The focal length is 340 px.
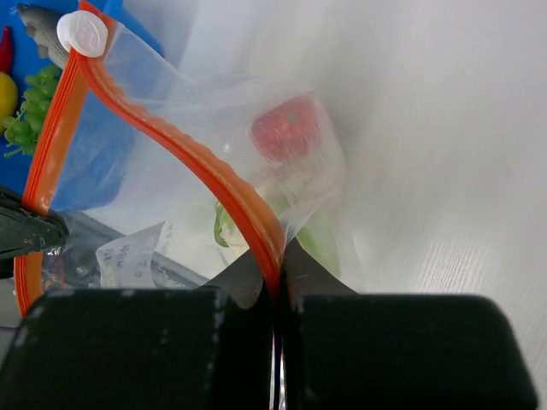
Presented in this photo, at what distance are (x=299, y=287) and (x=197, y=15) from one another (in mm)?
496

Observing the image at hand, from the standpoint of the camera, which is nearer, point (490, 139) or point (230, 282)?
point (230, 282)

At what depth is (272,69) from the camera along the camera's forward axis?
0.44 m

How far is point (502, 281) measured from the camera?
332mm

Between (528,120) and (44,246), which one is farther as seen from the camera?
(528,120)

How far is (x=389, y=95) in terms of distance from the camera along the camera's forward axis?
0.39m

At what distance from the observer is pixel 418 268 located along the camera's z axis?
35.7cm

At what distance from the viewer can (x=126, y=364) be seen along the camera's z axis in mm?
29

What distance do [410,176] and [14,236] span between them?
0.34 m

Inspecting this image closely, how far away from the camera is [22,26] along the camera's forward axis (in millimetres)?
567

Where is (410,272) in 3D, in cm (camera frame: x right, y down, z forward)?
(15.3, 8.7, 36.0)

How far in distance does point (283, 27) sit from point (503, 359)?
18.63 inches

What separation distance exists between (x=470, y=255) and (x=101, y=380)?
0.39 m

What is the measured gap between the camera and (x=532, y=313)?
0.33 metres

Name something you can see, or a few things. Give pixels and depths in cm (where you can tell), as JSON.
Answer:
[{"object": "zipper", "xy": [201, 175]}, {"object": "grey fish", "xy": [38, 17], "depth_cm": 51.3}]

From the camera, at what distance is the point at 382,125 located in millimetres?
382

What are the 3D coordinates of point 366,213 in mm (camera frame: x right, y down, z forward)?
(108, 21, 379)

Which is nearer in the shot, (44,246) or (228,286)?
(228,286)
